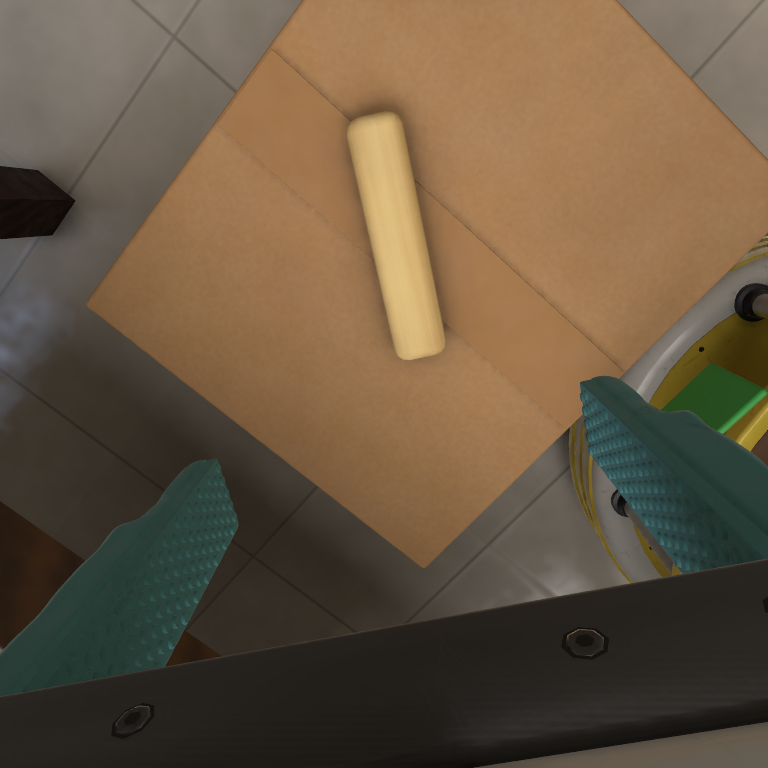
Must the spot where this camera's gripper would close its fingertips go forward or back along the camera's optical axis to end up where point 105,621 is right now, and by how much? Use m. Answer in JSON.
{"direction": "back", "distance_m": 0.069}

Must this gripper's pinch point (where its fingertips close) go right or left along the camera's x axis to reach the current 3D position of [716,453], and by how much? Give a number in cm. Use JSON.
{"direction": "right", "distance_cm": 5.8}

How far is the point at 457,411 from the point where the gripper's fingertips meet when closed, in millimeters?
434

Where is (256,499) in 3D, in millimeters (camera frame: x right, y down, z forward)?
(-225, 204, 1067)

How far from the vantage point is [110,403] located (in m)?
1.024

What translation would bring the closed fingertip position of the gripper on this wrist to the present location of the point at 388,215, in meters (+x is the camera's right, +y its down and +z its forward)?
(-0.001, -0.170, 0.345)

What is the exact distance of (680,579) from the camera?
0.069 m

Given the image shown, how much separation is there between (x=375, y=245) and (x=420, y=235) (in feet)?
0.134

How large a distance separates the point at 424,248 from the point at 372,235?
0.157 ft

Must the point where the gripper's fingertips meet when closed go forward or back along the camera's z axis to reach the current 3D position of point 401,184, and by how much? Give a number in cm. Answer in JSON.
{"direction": "forward", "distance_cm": 33.8}

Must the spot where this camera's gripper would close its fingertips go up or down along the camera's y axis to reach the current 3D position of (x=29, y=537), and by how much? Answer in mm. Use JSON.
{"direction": "down", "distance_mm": 68}

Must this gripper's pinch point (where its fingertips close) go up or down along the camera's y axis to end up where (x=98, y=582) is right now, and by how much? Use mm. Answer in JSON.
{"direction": "down", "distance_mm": 19}

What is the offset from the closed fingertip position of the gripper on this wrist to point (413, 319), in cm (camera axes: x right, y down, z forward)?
(2.2, -8.1, 37.0)

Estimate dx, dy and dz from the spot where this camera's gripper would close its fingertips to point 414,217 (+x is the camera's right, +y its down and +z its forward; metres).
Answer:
(0.021, -0.168, 0.346)

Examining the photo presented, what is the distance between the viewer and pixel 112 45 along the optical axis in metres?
0.871

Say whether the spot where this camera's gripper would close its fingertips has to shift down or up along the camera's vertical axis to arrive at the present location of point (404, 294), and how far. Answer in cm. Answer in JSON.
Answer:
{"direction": "up", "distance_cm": 10.3}

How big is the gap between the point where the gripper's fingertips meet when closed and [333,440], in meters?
0.445

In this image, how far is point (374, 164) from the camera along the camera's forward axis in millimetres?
518

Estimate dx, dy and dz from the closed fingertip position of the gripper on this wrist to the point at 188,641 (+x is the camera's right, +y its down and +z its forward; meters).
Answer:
(-0.128, 0.139, 0.193)

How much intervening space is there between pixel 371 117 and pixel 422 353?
209mm
